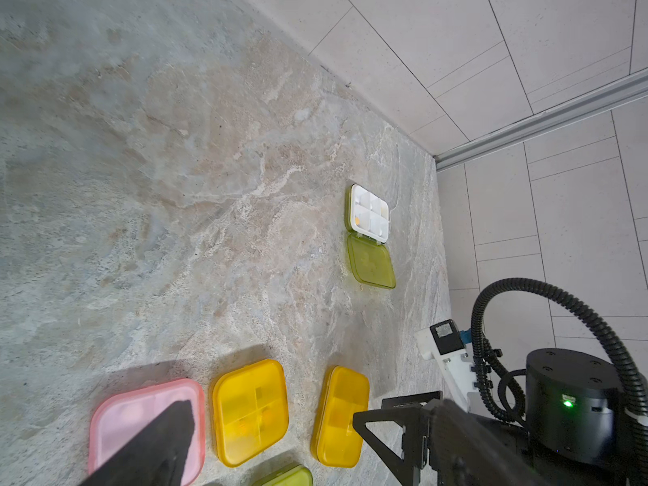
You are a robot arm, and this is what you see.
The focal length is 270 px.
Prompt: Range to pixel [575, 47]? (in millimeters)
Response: 440 millimeters

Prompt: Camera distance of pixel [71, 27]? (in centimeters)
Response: 19.7 centimeters

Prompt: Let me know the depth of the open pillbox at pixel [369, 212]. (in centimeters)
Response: 41.4 centimeters

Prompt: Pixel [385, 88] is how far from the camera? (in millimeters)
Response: 493 millimeters

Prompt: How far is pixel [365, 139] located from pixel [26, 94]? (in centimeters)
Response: 40.3 centimeters

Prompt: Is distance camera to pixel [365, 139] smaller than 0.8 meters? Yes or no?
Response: Yes

